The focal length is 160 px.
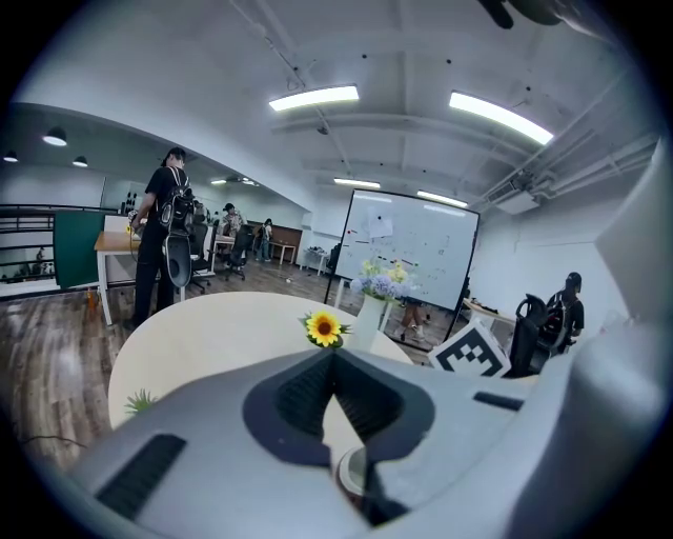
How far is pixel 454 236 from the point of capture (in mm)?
1122

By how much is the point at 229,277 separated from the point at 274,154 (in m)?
2.892

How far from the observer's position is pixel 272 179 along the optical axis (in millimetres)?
3310

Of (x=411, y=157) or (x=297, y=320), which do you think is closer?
(x=297, y=320)

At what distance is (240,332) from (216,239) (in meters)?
3.091

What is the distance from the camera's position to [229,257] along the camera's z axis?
8.456 ft

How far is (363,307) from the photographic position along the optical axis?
0.525m

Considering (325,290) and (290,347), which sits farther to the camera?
(325,290)

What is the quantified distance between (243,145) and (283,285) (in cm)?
289.5

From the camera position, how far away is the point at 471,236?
1.067m

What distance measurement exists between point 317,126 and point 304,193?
226.0 cm

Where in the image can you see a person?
(158, 240)

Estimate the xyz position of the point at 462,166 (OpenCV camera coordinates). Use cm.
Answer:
(261.8, -211.2, 240.9)

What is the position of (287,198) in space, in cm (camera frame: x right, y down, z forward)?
(-128.9, -193.8, 403.3)

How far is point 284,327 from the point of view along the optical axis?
0.604 m

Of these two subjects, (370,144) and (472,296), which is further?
(472,296)

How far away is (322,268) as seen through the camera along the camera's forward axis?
4.815 metres

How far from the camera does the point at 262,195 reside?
457.1 centimetres
